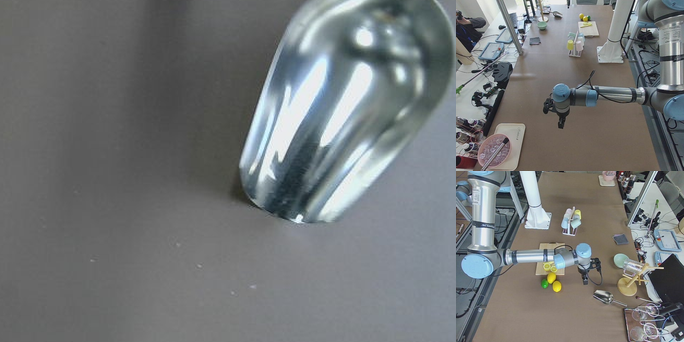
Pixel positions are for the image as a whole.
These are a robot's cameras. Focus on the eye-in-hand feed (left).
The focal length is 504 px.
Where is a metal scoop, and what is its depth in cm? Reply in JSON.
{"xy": [349, 93], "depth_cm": 30.6}
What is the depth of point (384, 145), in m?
0.304
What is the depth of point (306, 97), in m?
0.304
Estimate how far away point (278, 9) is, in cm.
33.1
